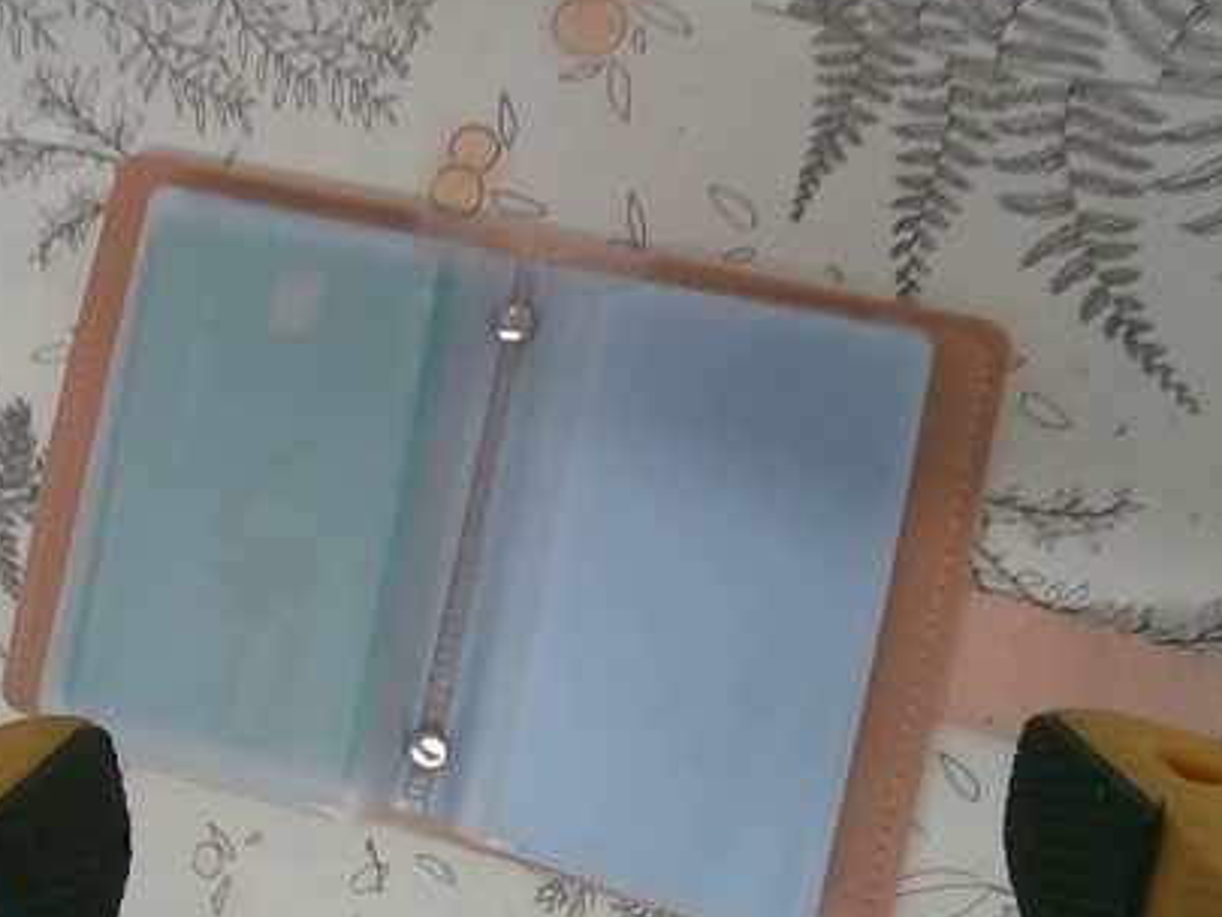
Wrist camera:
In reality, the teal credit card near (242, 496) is 0.059m wide.
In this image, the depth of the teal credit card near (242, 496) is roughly 0.203m.
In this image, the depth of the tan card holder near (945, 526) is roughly 0.188m.
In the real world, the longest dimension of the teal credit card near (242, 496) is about 0.097m.
